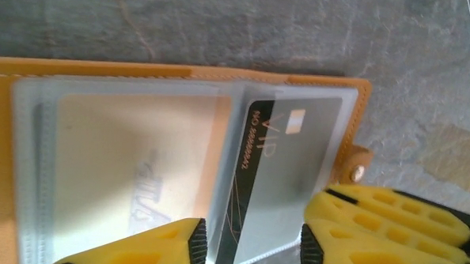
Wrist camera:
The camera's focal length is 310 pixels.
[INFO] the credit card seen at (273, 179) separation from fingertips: 4.6 centimetres
